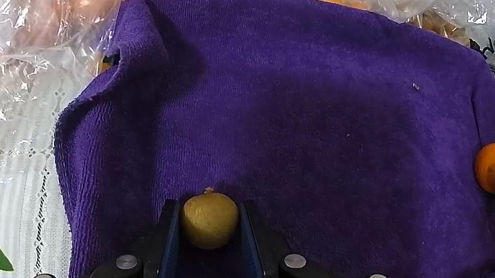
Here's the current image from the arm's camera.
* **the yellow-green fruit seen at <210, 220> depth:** 0.11 metres
